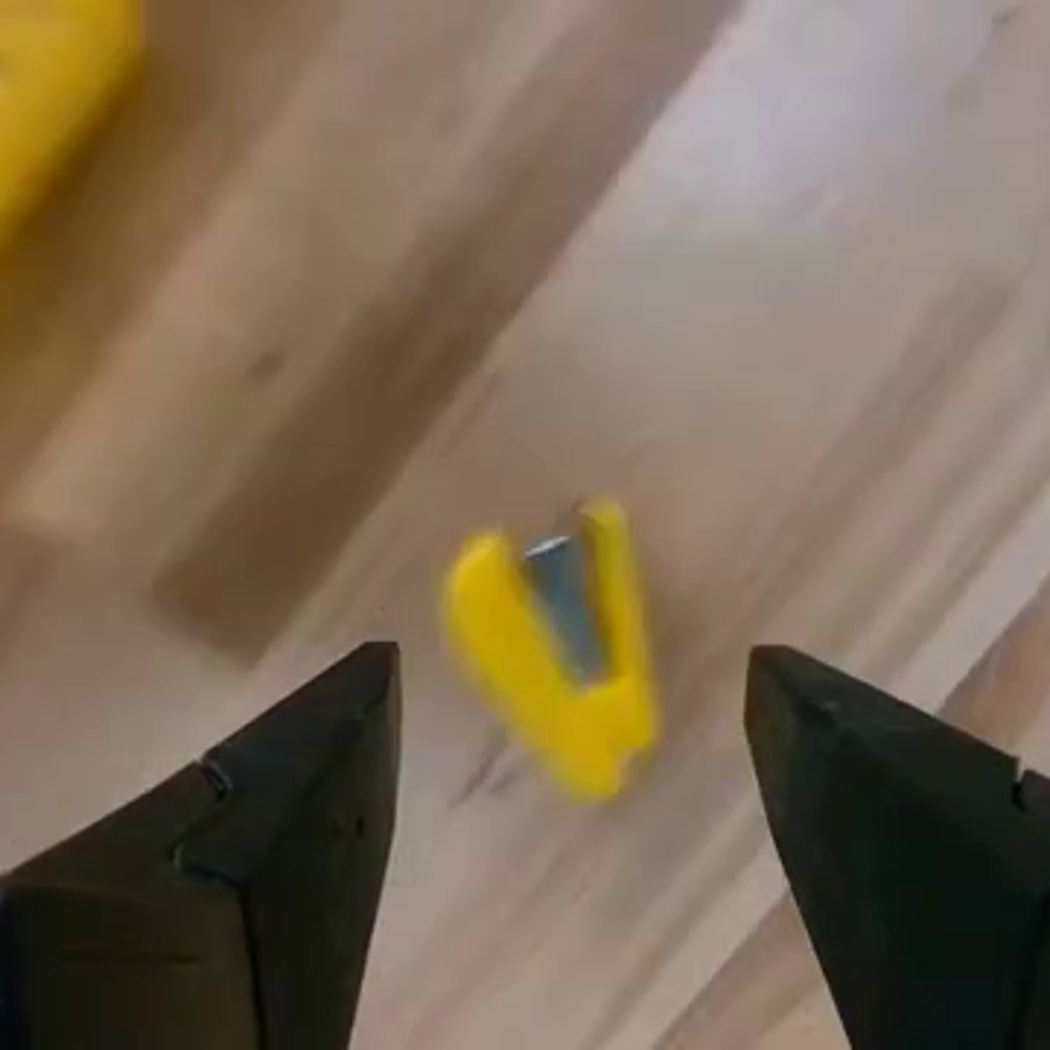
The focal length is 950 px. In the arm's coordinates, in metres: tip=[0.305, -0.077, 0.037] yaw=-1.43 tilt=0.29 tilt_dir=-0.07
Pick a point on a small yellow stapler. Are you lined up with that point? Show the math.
Small yellow stapler: at (555, 643)
Where the gripper would land: (542, 648)
Gap right in the picture ≈ 0.002 m
Gap up in the picture ≈ 0.001 m
Picture right, in the arm's axes = (cos(yaw), sin(yaw)) = (cos(-1.43), sin(-1.43)) = (0.140, -0.990)
Picture up, in the arm's axes = (-sin(yaw), cos(yaw)) = (0.990, 0.140)
Move = gap right × picture right + gap up × picture up = 0.002 × (0.140, -0.990) + 0.001 × (0.990, 0.140) = (0.001, -0.002) m
Target = tip + move = (0.305, -0.077) + (0.001, -0.002) = (0.306, -0.079) m
Length of the move = √(0.001² + (-0.002)²) = 0.002 m
Lined up (within 0.02 m)? 0.002 < 0.02, so yes
